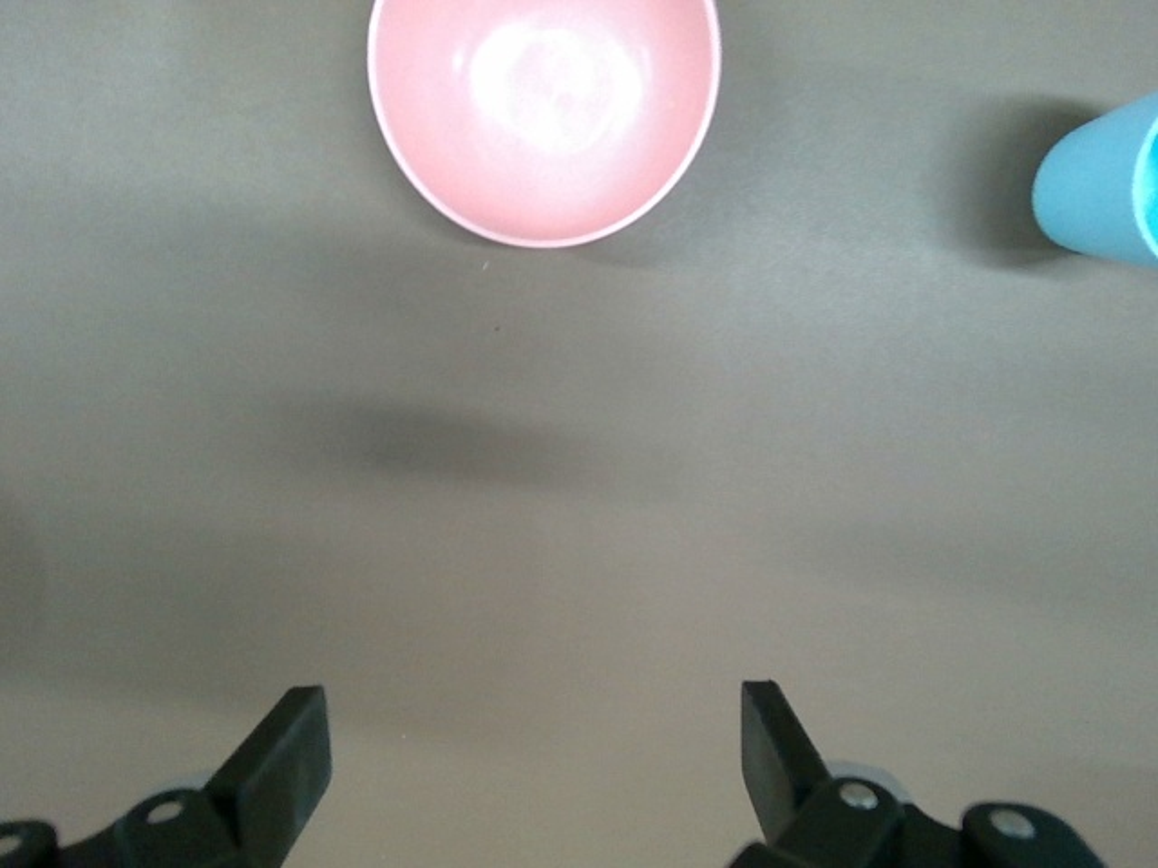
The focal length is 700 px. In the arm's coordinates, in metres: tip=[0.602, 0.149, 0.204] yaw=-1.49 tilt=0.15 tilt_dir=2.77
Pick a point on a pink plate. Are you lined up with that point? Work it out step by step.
Pink plate: pixel (545, 118)
Going straight down, the gripper lands at: (585, 450)
Error right in the image ≈ -0.016 m
Error up in the image ≈ 0.159 m
Image right, in the arm's axes = (cos(yaw), sin(yaw)) = (cos(-1.49), sin(-1.49)) = (0.081, -0.997)
Image up, in the arm's axes = (-sin(yaw), cos(yaw)) = (0.997, 0.081)
Move = error right × image right + error up × image up = -0.016 × (0.081, -0.997) + 0.159 × (0.997, 0.081) = (0.157, 0.029) m
New position = tip + move = (0.602, 0.149) + (0.157, 0.029) = (0.759, 0.178) m
Length of the move = √(0.157² + 0.029²) = 0.160 m
Lined up (within 0.02 m)? 0.160 ≥ 0.02, so no
